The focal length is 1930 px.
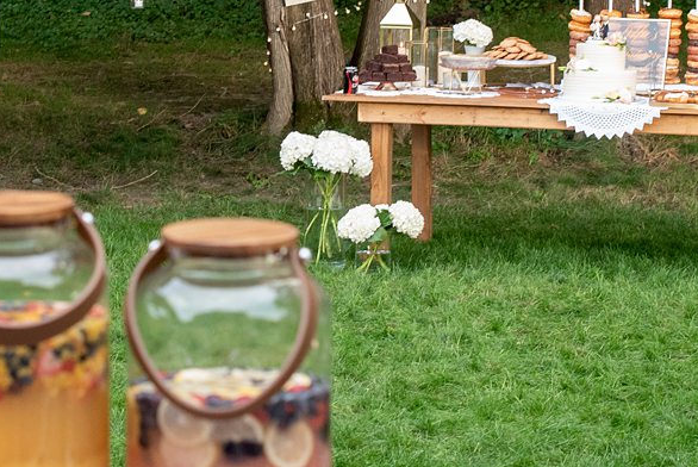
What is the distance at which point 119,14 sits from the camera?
642 inches

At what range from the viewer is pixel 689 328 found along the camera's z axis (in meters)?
7.31

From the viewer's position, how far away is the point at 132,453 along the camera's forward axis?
2.30 meters

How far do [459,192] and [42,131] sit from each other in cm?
310

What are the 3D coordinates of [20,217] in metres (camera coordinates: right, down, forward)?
(-0.38, -0.02, 2.25)

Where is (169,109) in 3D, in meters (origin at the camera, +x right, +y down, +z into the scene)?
(-1.20, -0.83, 12.89)

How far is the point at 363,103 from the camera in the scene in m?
8.47

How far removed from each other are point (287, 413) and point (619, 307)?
5516 millimetres

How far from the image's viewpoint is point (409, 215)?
26.9ft

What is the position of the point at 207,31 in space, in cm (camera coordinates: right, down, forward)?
(-116, -165, 1580)

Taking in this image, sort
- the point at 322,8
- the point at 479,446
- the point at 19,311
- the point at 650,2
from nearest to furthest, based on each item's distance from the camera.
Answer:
the point at 19,311
the point at 479,446
the point at 322,8
the point at 650,2

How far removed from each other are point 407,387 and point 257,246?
171 inches

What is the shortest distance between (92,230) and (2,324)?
19 centimetres

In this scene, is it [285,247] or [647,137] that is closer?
[285,247]

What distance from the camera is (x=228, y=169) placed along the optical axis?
1127cm

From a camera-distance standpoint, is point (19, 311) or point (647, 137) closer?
point (19, 311)

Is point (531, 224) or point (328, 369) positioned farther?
point (531, 224)

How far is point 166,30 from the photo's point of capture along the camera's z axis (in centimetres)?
1582

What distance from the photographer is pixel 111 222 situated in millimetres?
9536

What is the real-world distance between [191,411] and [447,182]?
878cm

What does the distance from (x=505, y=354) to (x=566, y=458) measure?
3.92 ft

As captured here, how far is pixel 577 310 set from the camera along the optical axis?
7.62m

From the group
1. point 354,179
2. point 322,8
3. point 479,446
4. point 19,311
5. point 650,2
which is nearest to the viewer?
point 19,311
